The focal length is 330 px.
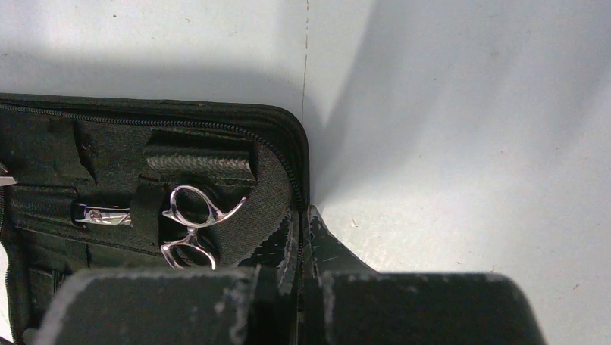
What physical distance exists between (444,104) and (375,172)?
38mm

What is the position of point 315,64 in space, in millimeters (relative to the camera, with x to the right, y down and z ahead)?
(4, -43, 129)

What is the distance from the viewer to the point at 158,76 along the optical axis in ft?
0.50

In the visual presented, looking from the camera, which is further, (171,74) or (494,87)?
(171,74)

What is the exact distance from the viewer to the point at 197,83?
14.7 centimetres

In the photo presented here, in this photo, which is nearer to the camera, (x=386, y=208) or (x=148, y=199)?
(x=386, y=208)

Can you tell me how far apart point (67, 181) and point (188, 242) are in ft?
0.28

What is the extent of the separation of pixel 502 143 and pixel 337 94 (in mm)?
64

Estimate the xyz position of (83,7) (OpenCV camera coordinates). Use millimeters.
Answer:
(-103, -77, 149)

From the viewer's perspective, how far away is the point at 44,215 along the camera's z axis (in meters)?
0.20

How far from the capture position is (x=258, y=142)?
14.2 cm

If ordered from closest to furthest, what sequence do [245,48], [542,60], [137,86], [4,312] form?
1. [542,60]
2. [245,48]
3. [137,86]
4. [4,312]

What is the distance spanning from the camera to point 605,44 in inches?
3.98

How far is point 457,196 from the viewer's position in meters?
0.13

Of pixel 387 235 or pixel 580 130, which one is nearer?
pixel 580 130

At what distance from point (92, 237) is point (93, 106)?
0.08 meters

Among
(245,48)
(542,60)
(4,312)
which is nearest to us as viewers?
(542,60)

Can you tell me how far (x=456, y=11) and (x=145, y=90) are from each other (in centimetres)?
13.7

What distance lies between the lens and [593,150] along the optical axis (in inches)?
4.43

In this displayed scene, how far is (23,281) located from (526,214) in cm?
31.2

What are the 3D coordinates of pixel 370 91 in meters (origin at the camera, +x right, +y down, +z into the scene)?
(0.025, -0.032, 0.126)

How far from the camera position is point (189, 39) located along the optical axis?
0.459 ft

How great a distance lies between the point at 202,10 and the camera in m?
0.13
